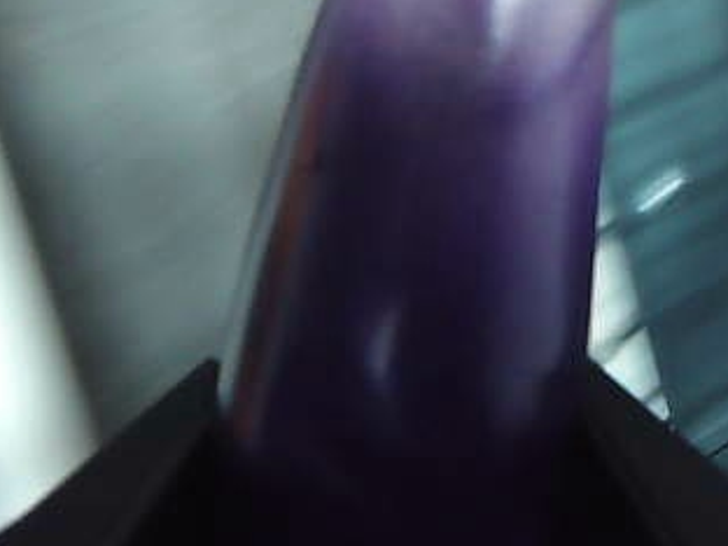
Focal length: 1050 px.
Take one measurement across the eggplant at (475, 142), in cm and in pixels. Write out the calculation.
Real size ≈ 2.9 cm
Opposite edges: (286, 122), (599, 156)
Apparent size = sqrt((599 - 286)^2 + (156 - 122)^2) = 315 px
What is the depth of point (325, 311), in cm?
8.6
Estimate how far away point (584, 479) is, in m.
0.096
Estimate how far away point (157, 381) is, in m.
0.253
